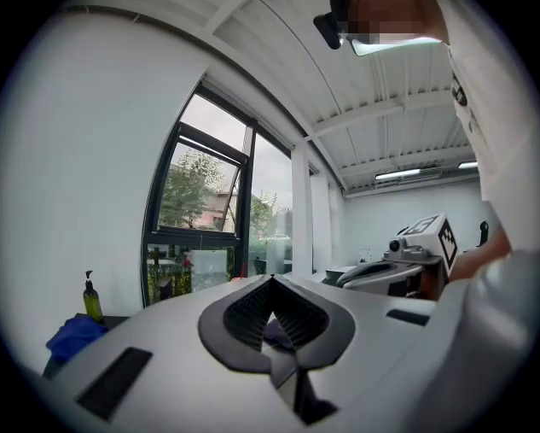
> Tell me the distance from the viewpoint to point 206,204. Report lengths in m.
Its depth is about 1.024 m.
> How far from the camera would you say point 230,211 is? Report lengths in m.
1.204 m or so.
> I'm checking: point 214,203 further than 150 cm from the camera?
No.
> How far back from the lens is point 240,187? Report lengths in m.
Looks like 1.248 m.
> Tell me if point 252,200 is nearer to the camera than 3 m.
Yes.
